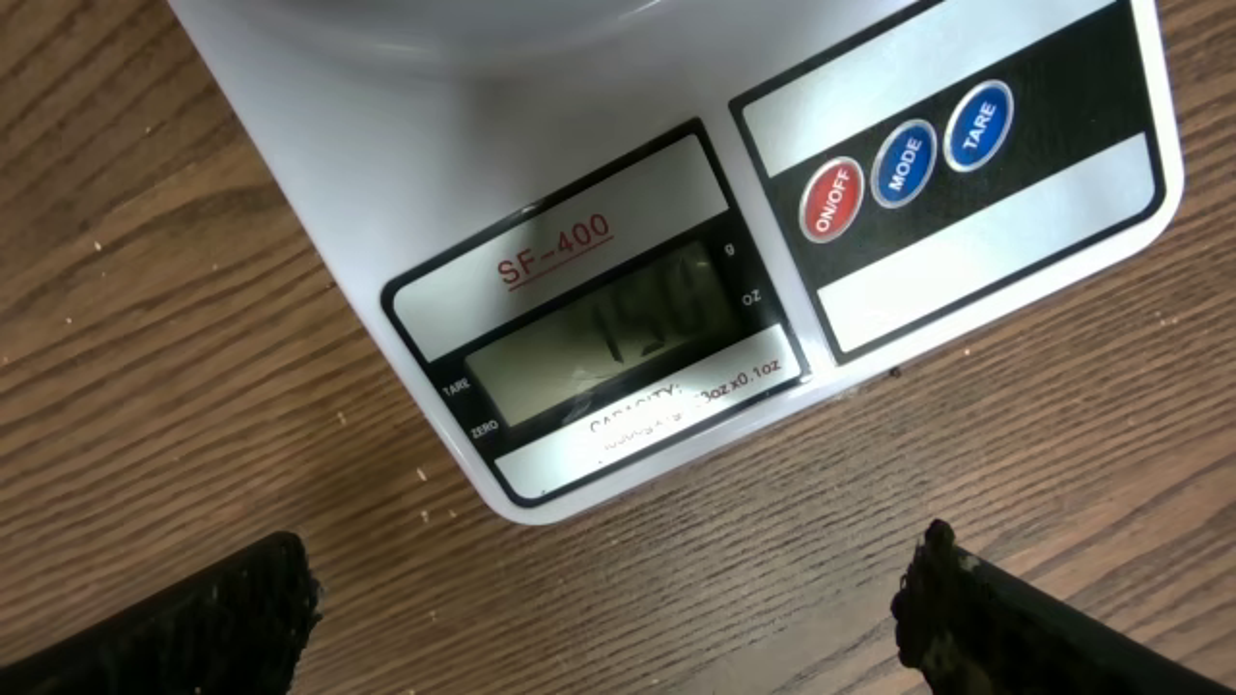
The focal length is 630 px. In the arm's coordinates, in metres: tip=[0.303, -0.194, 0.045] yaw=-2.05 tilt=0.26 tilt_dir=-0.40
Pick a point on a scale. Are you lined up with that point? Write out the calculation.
Scale: at (387, 136)
Going straight down, the gripper lands at: (621, 474)
Gap right in the image ≈ -0.040 m
Gap up in the image ≈ 0.067 m
Image right, in the arm's axes = (cos(yaw), sin(yaw)) = (cos(-2.05), sin(-2.05)) = (-0.461, -0.887)
Image up, in the arm's axes = (-sin(yaw), cos(yaw)) = (0.887, -0.461)
Move = gap right × image right + gap up × image up = -0.040 × (-0.461, -0.887) + 0.067 × (0.887, -0.461) = (0.078, 0.005) m
Goal = tip + move = (0.303, -0.194) + (0.078, 0.005) = (0.381, -0.189) m
Length of the move = √(0.078² + 0.005²) = 0.078 m
Lined up (within 0.02 m)? 0.078 ≥ 0.02, so no
